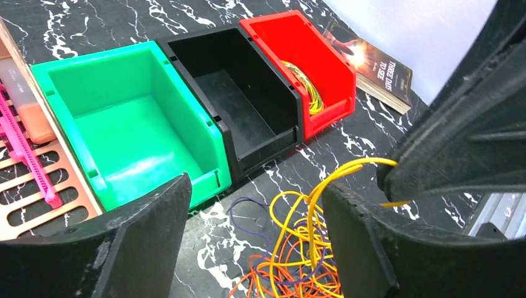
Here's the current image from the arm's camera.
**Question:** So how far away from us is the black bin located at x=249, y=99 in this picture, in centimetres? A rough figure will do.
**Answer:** 40 cm

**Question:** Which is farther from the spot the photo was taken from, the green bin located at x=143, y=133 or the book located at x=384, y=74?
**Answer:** The book

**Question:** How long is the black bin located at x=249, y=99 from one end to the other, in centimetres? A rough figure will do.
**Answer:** 18 cm

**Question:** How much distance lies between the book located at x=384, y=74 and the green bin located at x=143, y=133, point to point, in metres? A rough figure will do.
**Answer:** 0.46 m

